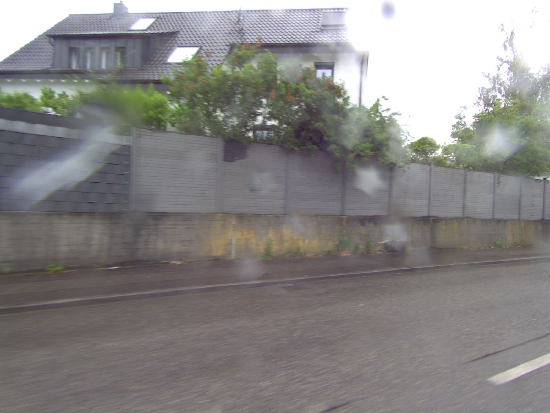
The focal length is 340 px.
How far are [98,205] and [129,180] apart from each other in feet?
2.56

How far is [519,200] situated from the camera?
14.3 meters

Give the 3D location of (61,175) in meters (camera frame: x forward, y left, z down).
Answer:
(6.91, 4.18, -0.59)

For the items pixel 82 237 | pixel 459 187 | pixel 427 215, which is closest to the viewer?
pixel 82 237

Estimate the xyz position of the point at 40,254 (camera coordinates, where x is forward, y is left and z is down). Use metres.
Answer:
(6.70, 4.45, 0.87)

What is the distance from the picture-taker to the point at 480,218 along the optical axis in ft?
42.4

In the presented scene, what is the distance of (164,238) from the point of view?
25.3ft

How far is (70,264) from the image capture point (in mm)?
6865

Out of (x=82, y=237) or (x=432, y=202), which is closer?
(x=82, y=237)

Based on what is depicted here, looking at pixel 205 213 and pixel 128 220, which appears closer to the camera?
pixel 128 220

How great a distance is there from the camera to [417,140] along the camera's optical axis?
11.7 m

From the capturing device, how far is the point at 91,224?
7114 mm

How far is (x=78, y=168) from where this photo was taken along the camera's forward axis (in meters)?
7.02

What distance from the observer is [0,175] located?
649 cm

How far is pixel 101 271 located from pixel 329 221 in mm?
5807

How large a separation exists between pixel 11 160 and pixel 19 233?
1.31 metres

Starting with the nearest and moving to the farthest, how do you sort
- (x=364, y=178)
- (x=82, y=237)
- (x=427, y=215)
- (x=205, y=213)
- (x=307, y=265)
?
(x=82, y=237), (x=205, y=213), (x=307, y=265), (x=364, y=178), (x=427, y=215)

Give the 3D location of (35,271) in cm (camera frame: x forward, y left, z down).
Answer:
(662, 448, 118)

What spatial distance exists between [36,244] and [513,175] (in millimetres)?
16896

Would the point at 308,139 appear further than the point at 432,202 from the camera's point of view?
No

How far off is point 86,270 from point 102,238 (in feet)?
2.18

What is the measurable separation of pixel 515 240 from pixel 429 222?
535 cm

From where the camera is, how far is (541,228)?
1492 centimetres
